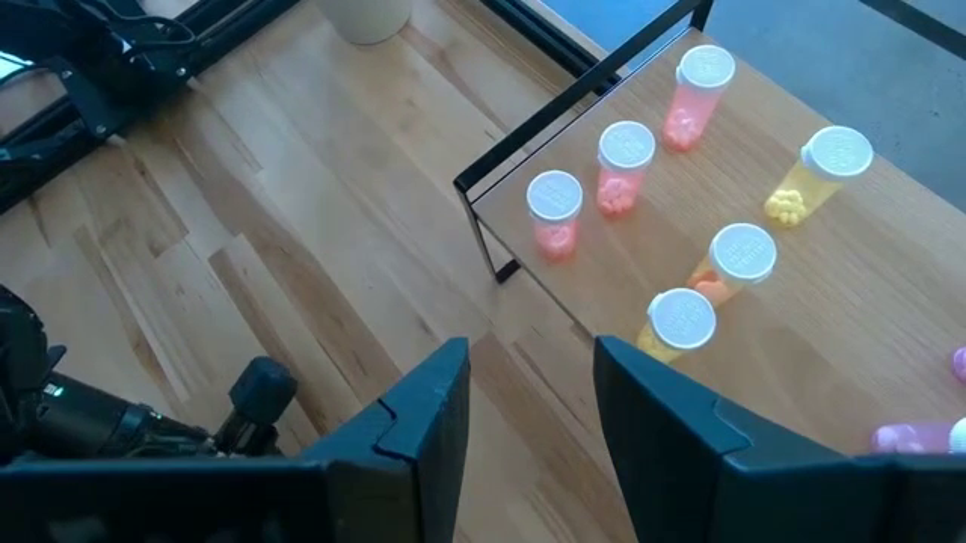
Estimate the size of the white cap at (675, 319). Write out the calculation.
Real size: about 2.7 cm
Endpoints: (649, 319), (714, 319)
Size in the image = 714 - 649 = 65 px
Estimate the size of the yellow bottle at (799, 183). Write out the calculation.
Real size: about 6.3 cm
Endpoints: (765, 210), (862, 136)
Size in the image = sqrt((862 - 765)^2 + (210 - 136)^2) = 122 px
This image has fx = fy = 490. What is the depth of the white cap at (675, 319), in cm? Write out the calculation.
Depth = focal length * real size / size in the image = 490 * 2.7 / 65 = 20.4 cm
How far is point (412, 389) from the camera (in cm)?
7.7
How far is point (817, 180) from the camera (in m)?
0.232
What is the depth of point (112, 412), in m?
0.280
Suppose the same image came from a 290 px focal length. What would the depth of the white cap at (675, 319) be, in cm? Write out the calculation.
Depth = focal length * real size / size in the image = 290 * 2.7 / 65 = 12.0 cm
